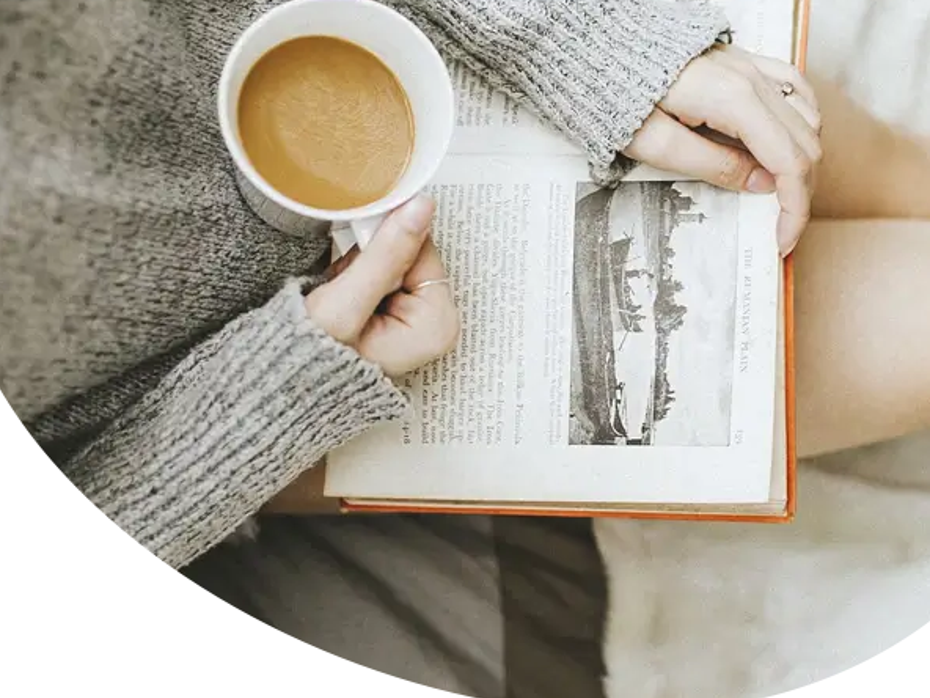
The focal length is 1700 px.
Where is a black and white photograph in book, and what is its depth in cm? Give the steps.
Location: (654, 315)
Endpoints: (648, 444), (660, 183)
Size in the image = √((660 - 648)² + (444 - 183)²) = 261 px
Physical size ≈ 11.6 cm
Depth = focal length · physical size / size in the image = 1700 · 11.6 / 261 = 75.6 cm
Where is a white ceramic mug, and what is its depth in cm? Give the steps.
Location: (391, 54)
Endpoints: (303, 236), (373, 0)
Size in the image = √((373 - 303)² + (236 - 0)²) = 246 px
Physical size ≈ 9.7 cm
Depth = focal length · physical size / size in the image = 1700 · 9.7 / 246 = 67.0 cm
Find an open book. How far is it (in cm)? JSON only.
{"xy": [622, 269], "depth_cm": 75.9}
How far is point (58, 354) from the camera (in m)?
0.642
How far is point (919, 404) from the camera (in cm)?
80.0
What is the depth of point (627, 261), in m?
0.758
